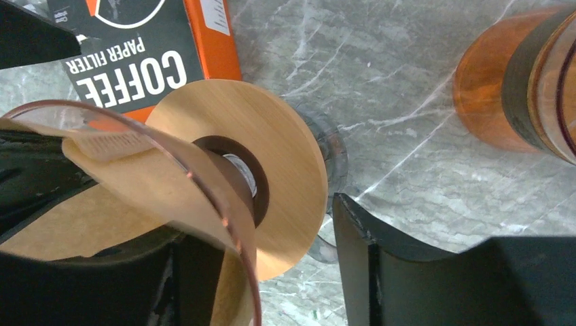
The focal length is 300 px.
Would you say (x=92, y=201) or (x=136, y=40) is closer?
(x=92, y=201)

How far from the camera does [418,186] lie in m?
0.237

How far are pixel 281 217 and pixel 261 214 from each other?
12 millimetres

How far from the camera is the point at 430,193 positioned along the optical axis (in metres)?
0.235

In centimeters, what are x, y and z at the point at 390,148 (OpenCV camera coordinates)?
(7.9, -1.1, 23.7)

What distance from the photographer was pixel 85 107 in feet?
0.285

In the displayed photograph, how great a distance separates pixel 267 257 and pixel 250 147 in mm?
64

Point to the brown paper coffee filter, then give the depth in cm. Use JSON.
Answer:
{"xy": [89, 216], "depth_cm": 11.0}

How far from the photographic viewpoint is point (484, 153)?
0.711 ft

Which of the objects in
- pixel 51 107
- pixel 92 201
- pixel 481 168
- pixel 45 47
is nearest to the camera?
pixel 51 107

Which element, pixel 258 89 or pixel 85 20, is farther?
pixel 85 20

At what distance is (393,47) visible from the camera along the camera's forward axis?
8.63 inches

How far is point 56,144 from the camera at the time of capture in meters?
0.097

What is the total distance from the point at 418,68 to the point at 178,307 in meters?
0.214

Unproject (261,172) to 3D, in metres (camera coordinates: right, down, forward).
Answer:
(-0.017, 0.006, 0.157)

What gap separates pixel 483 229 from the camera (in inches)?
9.02

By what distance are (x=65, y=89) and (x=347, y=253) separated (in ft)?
1.244

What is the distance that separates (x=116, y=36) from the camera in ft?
0.747
